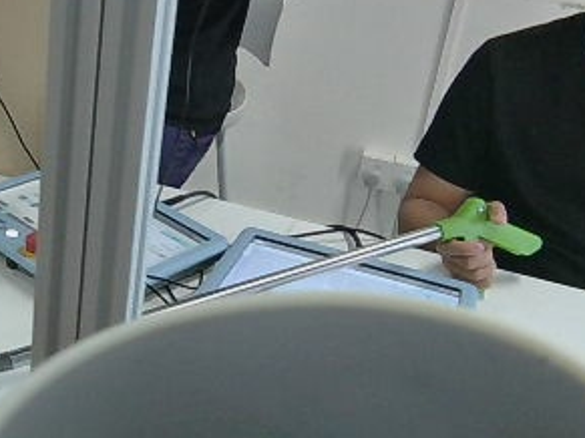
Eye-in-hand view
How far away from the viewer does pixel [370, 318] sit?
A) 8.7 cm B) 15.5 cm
B
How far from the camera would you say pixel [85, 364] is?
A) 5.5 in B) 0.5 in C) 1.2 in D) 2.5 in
A
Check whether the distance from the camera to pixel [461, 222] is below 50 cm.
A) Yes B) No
B
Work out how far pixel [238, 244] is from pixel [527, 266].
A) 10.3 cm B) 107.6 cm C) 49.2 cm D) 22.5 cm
C
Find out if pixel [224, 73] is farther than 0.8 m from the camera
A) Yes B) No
A
